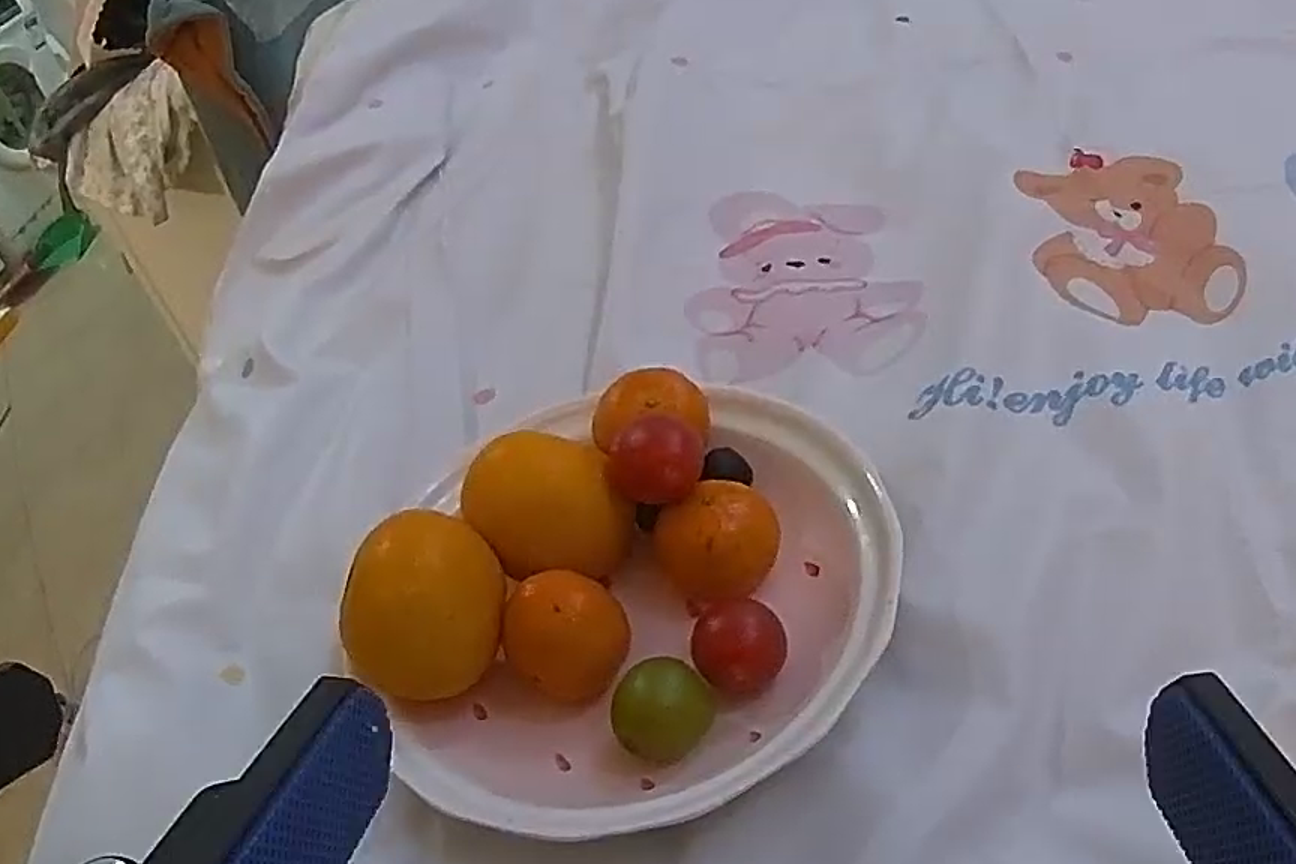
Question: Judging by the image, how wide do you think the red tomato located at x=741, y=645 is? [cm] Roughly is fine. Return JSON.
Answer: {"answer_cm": 3}

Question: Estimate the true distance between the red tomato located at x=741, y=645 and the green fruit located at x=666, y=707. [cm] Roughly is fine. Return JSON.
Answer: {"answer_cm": 3}

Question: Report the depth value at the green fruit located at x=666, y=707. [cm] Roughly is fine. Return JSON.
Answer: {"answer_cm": 27}

